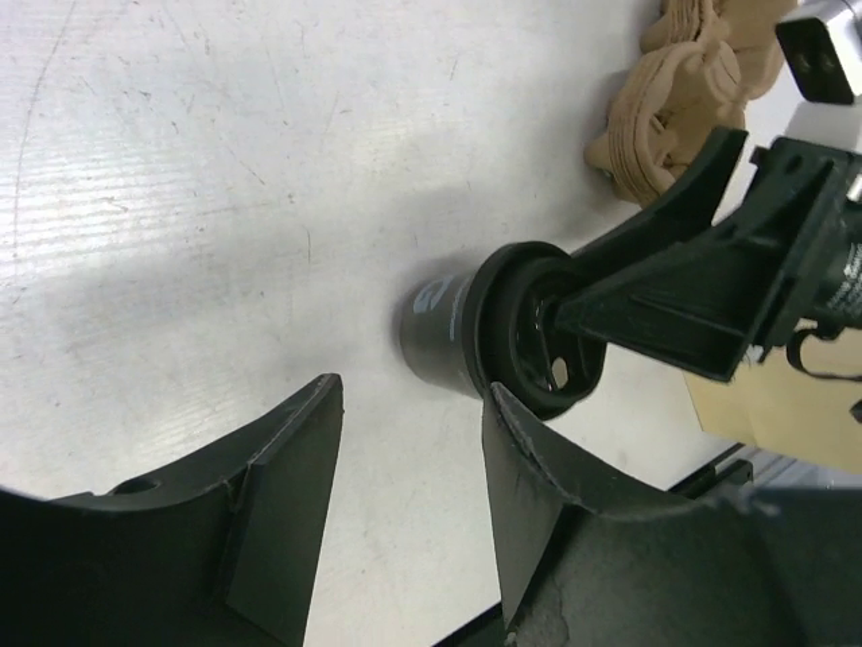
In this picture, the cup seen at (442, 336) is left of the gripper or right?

right

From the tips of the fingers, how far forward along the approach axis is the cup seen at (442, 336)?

8.3 cm

